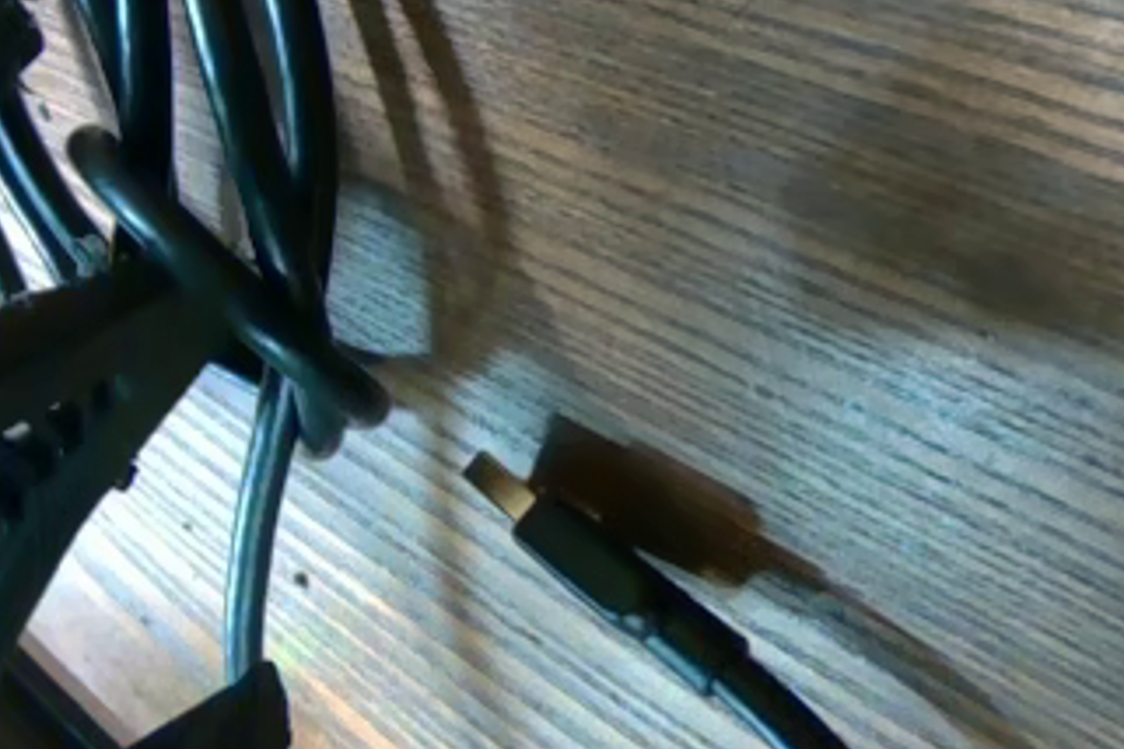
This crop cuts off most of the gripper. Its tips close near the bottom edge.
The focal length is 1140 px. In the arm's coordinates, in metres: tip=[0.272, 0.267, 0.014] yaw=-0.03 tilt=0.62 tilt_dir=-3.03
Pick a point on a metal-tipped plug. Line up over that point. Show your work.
Metal-tipped plug: at (611, 544)
Going straight down, the gripper lands at: (877, 571)
Offset right in the image ≈ -0.033 m
Offset up in the image ≈ -0.010 m (as if seen from straight overhead; perspective puts the point's pixel above the landing spot)
Image right, in the arm's axes = (cos(yaw), sin(yaw)) = (cos(-0.03), sin(-0.03)) = (1.000, -0.030)
Image up, in the arm's axes = (-sin(yaw), cos(yaw)) = (0.030, 1.000)
Move = offset right * image right + offset up * image up = -0.033 * (1.000, -0.030) + (-0.010) * (0.030, 1.000) = (-0.033, -0.009) m
Target = tip + move = (0.272, 0.267) + (-0.033, -0.009) = (0.239, 0.258) m
Distance to move = sqrt((-0.033)^2 + (-0.009)^2) = 0.034 m
Lined up before moving (within 0.02 m)? 0.034 >= 0.02, so no
